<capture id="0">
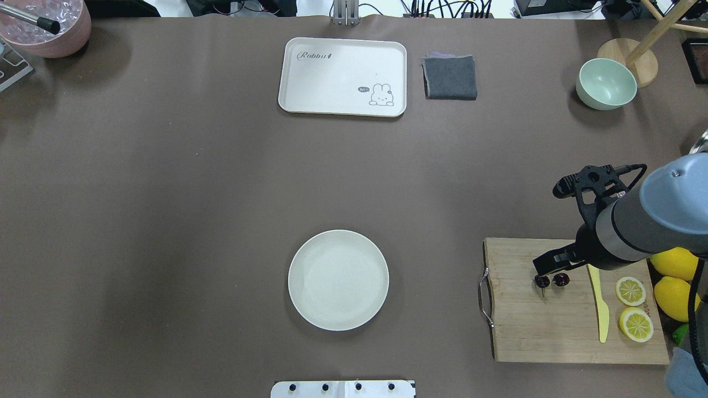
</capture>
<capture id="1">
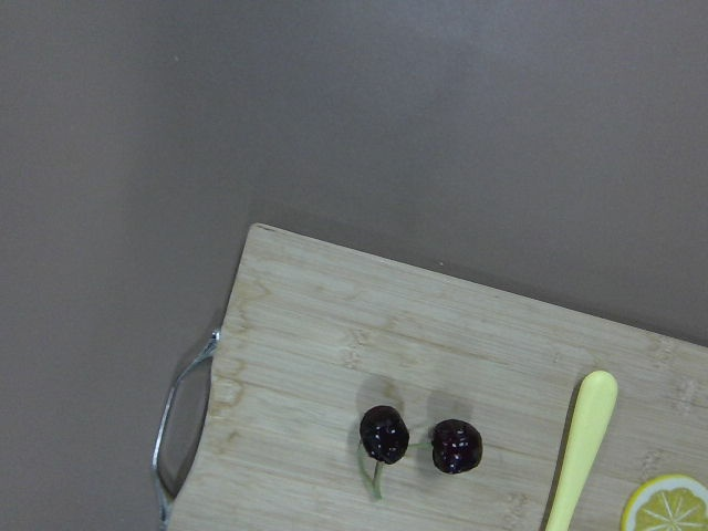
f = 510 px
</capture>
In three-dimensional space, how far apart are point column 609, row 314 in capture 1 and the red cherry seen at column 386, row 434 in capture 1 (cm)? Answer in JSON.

{"estimate_cm": 15.7}

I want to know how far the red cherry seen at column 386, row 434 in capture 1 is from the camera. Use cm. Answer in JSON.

{"estimate_cm": 26.4}

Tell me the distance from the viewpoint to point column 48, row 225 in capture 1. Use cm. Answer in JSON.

{"estimate_cm": 28.3}

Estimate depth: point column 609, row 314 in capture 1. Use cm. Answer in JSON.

{"estimate_cm": 31.0}

